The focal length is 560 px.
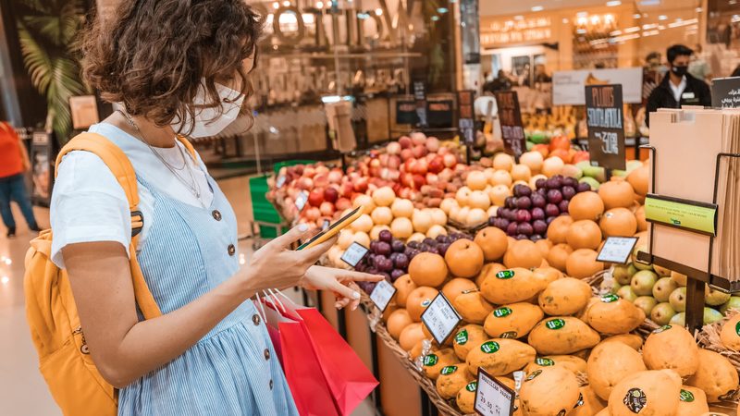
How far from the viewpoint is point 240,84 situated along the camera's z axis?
125 cm

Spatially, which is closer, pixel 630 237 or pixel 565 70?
pixel 630 237

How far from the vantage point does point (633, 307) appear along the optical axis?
1.69 m

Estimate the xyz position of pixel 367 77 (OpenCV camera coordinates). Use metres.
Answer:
(-0.04, -2.26, 9.73)

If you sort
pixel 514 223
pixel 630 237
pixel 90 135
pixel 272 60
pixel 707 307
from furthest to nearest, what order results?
pixel 272 60
pixel 514 223
pixel 630 237
pixel 707 307
pixel 90 135

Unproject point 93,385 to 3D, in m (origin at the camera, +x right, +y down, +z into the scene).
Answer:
(-0.59, 0.38, 1.20)

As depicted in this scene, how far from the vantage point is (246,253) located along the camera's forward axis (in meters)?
6.33

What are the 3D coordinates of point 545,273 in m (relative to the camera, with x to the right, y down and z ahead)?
(0.64, 0.24, 2.04)

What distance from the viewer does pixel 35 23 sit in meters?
9.30

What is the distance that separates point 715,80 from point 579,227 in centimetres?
80

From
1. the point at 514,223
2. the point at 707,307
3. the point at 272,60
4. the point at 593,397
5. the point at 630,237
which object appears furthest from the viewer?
the point at 272,60

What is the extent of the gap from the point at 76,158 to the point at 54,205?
10 cm

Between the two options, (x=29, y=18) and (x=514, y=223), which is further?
(x=29, y=18)

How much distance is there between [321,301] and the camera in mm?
3980

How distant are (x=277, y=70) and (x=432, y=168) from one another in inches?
197

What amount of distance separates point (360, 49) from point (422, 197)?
615cm

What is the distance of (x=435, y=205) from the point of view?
372 cm

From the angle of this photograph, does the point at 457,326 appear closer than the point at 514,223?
Yes

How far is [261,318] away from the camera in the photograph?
4.87 ft

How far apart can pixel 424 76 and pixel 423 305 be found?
28.8 ft

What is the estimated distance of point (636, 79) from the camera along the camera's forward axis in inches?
288

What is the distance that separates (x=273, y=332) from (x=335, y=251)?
196 centimetres

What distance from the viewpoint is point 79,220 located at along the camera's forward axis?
994 mm
